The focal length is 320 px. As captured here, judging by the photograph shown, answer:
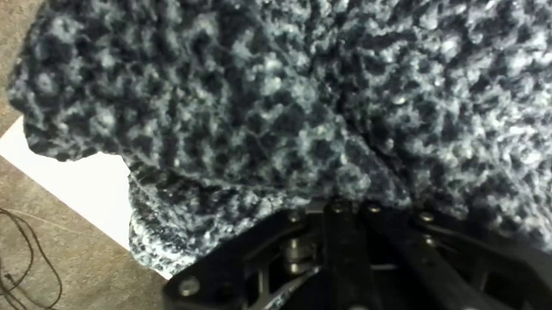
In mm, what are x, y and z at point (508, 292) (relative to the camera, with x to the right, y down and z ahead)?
(71, 43, 98)

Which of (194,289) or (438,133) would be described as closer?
(194,289)

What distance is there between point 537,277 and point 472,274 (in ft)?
0.06

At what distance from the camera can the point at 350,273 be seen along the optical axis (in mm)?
84

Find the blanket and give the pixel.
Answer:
(207,107)

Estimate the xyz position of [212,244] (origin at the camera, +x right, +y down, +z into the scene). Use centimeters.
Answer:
(-3.9, 5.4, 19.4)

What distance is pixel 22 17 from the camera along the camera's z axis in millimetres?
999

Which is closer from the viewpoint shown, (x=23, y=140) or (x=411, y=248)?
(x=411, y=248)

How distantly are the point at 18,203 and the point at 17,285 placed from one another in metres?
0.47

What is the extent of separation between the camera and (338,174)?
0.422 ft

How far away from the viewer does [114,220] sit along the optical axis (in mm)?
326

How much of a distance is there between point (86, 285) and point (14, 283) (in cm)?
31.4

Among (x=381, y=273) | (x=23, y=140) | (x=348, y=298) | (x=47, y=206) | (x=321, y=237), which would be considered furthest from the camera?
(x=47, y=206)

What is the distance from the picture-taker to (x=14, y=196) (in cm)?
126.9

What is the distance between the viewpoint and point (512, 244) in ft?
0.34

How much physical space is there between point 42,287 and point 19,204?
459mm

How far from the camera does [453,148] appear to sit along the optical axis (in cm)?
12.3

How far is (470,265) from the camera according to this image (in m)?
0.11
